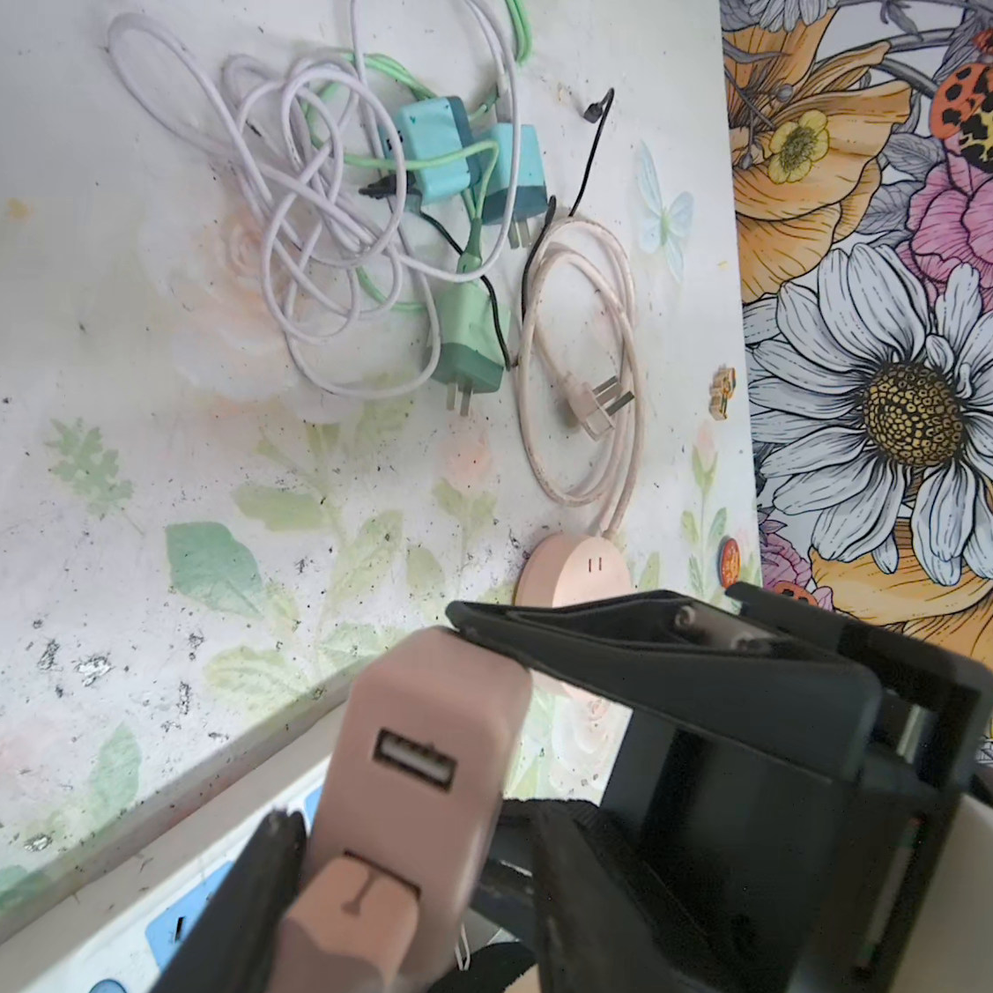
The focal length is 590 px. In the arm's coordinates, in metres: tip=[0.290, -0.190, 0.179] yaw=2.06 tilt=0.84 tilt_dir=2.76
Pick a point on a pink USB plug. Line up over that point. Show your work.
Pink USB plug: at (359, 915)
Where the gripper would land: (115, 667)
Error right in the image ≈ -0.016 m, after correcting for the viewing angle (in raw pixels, the point is right of the landing spot)
Error up in the image ≈ 0.000 m
Image right, in the arm's axes = (cos(yaw), sin(yaw)) = (cos(2.06), sin(2.06)) = (-0.470, 0.883)
Image up, in the arm's axes = (-sin(yaw), cos(yaw)) = (-0.883, -0.470)
Move = error right × image right + error up × image up = -0.016 × (-0.470, 0.883) + 0.000 × (-0.883, -0.470) = (0.008, -0.014) m
Target = tip + move = (0.290, -0.190) + (0.008, -0.014) = (0.298, -0.204) m
Length of the move = √(0.008² + (-0.014)²) = 0.016 m
Lined up before the move (within 0.02 m)? 0.016 < 0.02, so yes
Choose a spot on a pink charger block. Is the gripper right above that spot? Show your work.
Pink charger block: at (432, 732)
Where the gripper would land: (115, 667)
Error right in the image ≈ -0.004 m
Error up in the image ≈ 0.020 m, after correcting for the viewing angle (in raw pixels, the point is below the landing spot)
Image right, in the arm's axes = (cos(yaw), sin(yaw)) = (cos(2.06), sin(2.06)) = (-0.470, 0.883)
Image up, in the arm's axes = (-sin(yaw), cos(yaw)) = (-0.883, -0.470)
Move = error right × image right + error up × image up = -0.004 × (-0.470, 0.883) + 0.020 × (-0.883, -0.470) = (-0.016, -0.013) m
Target = tip + move = (0.290, -0.190) + (-0.016, -0.013) = (0.274, -0.203) m
Length of the move = √((-0.016)² + (-0.013)²) = 0.021 m
Lined up (within 0.02 m)? 0.021 ≥ 0.02, so no
